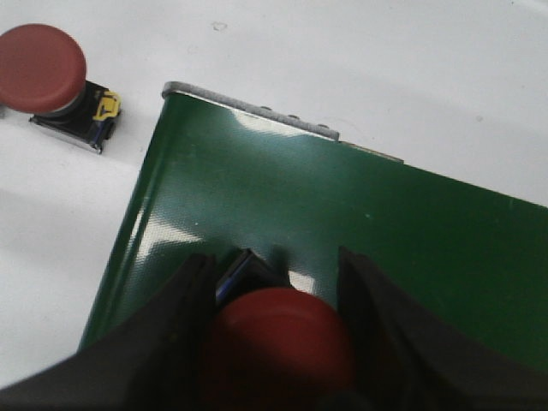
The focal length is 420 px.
1. how about the spot at pixel x=468, y=21, is it farther than 40 centimetres from the camera
[a] Yes [b] No
[b]
2. distance from camera to the spot at pixel x=35, y=284?
[a] 22.5 centimetres [b] 13.9 centimetres
[a]
3. What distance is the spot at pixel x=320, y=95 from the camera at?
[a] 27.2 centimetres [b] 15.0 centimetres
[a]
4. I'm trying to figure out if the spot at pixel x=139, y=386 or the spot at pixel x=366, y=75 is closer to the camera. Which?
[a] the spot at pixel x=139, y=386 [b] the spot at pixel x=366, y=75
[a]
5. Tell me if the spot at pixel x=442, y=56 is farther away than the spot at pixel x=410, y=301.
[a] No [b] Yes
[b]
6. What's the as-the-crow-flies distance from the spot at pixel x=468, y=21 to the spot at pixel x=139, y=386?
[a] 8.8 centimetres [b] 20.8 centimetres [c] 13.5 centimetres [d] 31.9 centimetres
[d]
7. How far are the spot at pixel x=366, y=75 and the spot at pixel x=320, y=95 from each other?
[a] 5.0 centimetres [b] 2.4 centimetres [c] 1.7 centimetres [d] 3.5 centimetres
[d]
